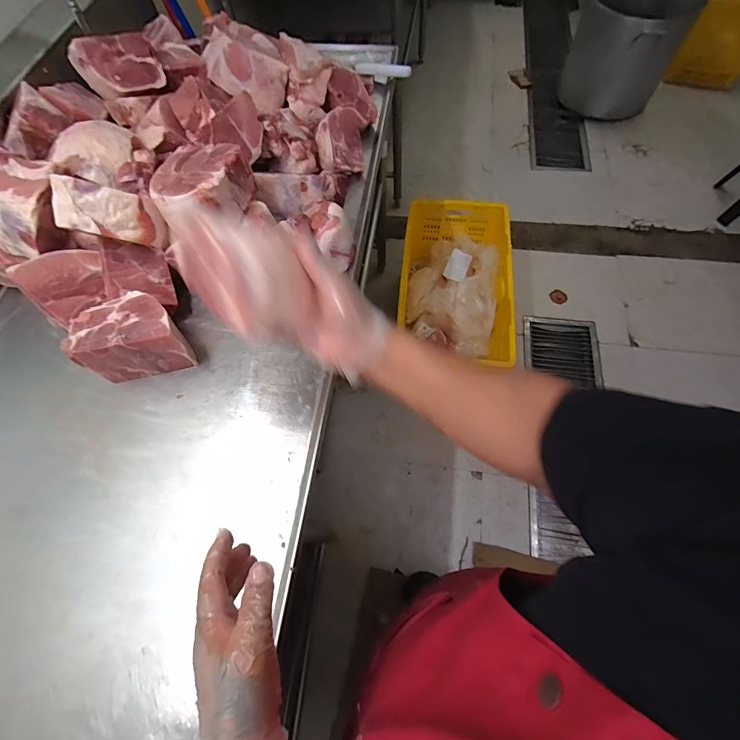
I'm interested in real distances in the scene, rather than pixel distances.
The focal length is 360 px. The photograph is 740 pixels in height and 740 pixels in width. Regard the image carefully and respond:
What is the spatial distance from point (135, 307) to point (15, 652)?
18.59 inches

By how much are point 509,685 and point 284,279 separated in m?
0.340

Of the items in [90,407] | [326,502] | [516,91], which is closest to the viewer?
[90,407]

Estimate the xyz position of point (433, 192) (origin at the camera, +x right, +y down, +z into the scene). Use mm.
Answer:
(352, -985, 1994)

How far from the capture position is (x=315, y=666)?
1010mm

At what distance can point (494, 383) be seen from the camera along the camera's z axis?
1.134ft

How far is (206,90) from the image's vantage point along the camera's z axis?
687 millimetres

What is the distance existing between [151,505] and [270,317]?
1.240 ft

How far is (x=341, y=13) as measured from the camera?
68.21 inches

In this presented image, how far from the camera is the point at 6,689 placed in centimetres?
44.5

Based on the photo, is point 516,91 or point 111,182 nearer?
point 111,182

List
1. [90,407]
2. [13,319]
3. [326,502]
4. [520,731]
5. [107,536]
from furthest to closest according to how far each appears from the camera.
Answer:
[326,502], [13,319], [90,407], [107,536], [520,731]

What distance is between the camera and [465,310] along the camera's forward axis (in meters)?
1.375

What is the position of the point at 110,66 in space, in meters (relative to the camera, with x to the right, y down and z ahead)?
(-0.498, -0.582, 0.690)

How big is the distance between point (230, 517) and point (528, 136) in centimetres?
232.3

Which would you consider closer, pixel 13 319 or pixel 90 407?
pixel 90 407

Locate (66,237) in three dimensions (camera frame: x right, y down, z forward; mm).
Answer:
(-540, -235, 638)

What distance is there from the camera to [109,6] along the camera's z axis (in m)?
0.866

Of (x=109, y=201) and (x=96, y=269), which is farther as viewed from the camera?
(x=96, y=269)

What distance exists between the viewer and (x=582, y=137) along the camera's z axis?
192.7 cm

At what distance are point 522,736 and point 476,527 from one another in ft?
3.888

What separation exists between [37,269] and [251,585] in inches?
24.93

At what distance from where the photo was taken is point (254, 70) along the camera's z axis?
706mm
